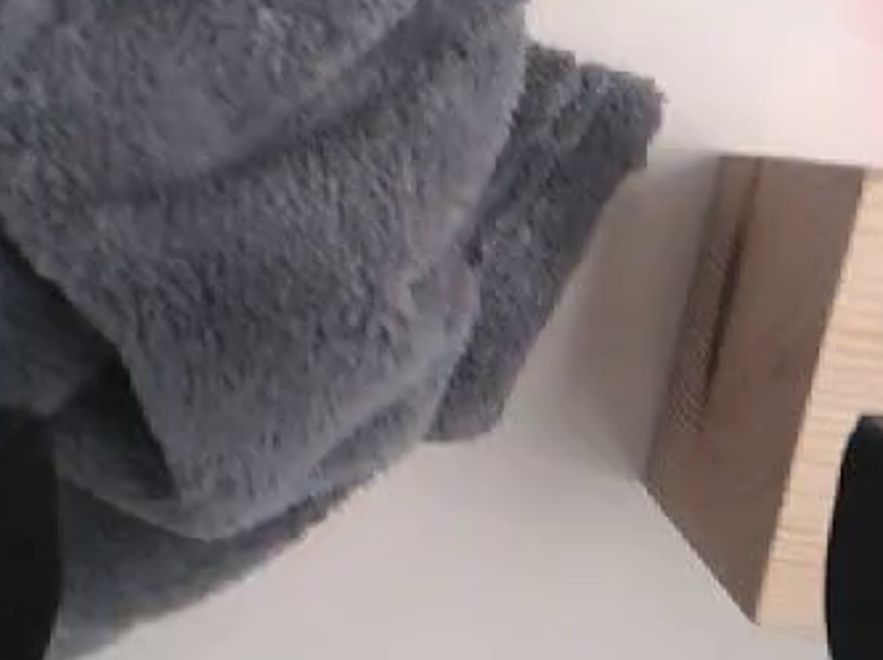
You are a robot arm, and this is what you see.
Where is the towel @ (64,62) relative to my fingertips, in my own frame?
left 5.2 cm; up 2.9 cm; forward 7.8 cm
